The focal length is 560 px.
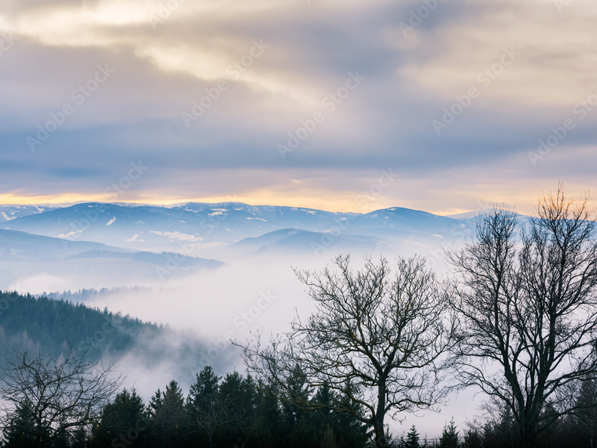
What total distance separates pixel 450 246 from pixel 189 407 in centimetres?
2056

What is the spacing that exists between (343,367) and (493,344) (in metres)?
7.67

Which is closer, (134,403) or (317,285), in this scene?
(317,285)

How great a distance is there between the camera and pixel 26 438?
2575 centimetres

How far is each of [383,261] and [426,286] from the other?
2.87 metres

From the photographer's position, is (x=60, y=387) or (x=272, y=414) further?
(x=272, y=414)

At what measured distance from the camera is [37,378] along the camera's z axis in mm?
25105

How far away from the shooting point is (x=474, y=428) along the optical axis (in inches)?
1310

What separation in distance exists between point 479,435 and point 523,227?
11.8 metres

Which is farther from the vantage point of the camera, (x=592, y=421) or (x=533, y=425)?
(x=592, y=421)

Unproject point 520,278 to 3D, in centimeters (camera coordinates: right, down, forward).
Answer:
(1113, 275, 2861)

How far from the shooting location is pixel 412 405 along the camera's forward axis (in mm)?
28565

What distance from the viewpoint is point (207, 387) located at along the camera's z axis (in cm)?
5910

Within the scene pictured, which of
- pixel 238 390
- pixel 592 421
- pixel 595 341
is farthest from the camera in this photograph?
pixel 238 390

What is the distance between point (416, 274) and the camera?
29.7m

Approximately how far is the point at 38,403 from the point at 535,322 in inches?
957

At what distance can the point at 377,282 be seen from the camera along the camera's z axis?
96.7 ft

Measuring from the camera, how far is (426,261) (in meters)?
31.9

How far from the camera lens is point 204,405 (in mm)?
39658

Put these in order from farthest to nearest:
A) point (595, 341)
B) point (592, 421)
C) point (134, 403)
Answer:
point (134, 403) > point (592, 421) > point (595, 341)

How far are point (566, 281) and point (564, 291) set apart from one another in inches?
23.7

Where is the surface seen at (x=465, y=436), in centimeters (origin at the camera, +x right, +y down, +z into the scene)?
(909, 1160, 3073)

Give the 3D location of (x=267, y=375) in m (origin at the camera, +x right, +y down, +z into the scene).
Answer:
(-1.60, 7.83, 28.54)
